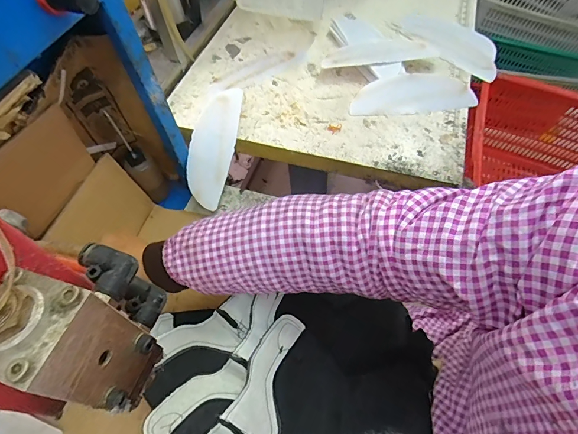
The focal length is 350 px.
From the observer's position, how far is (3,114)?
29.5 cm

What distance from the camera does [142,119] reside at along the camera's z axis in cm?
53.8

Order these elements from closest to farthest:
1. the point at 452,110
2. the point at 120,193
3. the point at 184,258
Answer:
the point at 184,258 → the point at 120,193 → the point at 452,110

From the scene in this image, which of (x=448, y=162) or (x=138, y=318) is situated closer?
(x=138, y=318)

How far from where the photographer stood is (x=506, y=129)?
99.3 centimetres

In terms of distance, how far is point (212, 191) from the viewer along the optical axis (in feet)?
1.907

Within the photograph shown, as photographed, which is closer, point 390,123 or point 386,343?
point 386,343

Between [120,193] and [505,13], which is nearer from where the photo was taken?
[120,193]

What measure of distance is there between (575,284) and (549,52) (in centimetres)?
135.2

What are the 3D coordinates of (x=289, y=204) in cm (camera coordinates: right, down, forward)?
(0.0, -1.3, 36.1)

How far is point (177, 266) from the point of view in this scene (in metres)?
0.384

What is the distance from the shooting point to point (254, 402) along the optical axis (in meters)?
0.360

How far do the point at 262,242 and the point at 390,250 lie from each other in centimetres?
12.4

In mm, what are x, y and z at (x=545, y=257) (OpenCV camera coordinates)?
(158, 25, 216)

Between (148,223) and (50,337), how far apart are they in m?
0.505

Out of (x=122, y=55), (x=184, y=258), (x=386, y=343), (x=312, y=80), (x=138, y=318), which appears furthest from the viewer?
(x=312, y=80)

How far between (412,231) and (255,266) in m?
0.158

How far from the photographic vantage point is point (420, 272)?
278mm

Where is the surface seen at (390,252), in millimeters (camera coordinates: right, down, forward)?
(85, 30, 295)

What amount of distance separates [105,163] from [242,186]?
3.281ft

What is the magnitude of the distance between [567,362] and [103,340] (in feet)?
0.785

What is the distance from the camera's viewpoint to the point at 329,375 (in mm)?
398

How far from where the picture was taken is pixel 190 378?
398mm
